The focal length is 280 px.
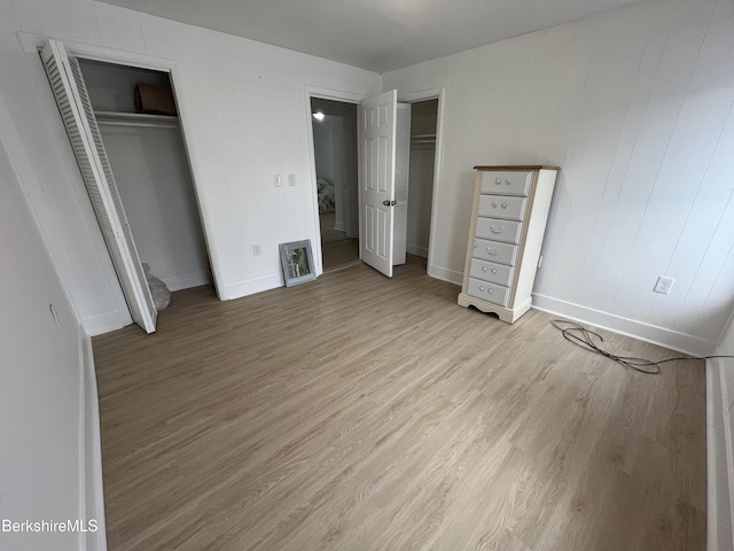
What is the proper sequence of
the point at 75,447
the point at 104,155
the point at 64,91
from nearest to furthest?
the point at 75,447 < the point at 64,91 < the point at 104,155

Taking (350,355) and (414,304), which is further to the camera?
(414,304)

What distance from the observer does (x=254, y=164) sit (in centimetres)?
274

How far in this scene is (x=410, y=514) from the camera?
3.69 feet

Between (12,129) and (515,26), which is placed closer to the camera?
(12,129)

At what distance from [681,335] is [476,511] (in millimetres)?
2106

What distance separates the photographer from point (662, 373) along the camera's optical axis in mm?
1845

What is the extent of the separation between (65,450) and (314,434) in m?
0.96

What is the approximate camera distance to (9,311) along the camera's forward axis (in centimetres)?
101

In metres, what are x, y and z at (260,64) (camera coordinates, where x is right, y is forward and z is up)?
(-0.97, 2.55, 1.93)

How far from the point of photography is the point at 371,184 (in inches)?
136

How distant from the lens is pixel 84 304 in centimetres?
223

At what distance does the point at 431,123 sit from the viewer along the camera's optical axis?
371 centimetres

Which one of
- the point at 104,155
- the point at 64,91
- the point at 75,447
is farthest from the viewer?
the point at 104,155

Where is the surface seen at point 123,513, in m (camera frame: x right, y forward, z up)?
(-0.99, 1.13, -0.96)

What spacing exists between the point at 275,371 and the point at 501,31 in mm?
3117

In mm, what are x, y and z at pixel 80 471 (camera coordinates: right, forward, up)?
(-1125, 1096, -769)

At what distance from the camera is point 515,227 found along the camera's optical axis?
220 centimetres

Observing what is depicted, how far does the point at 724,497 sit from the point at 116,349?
11.4 ft

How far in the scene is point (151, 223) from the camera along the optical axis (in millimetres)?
2885

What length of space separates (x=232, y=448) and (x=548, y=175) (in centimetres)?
278

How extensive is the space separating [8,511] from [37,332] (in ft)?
2.82
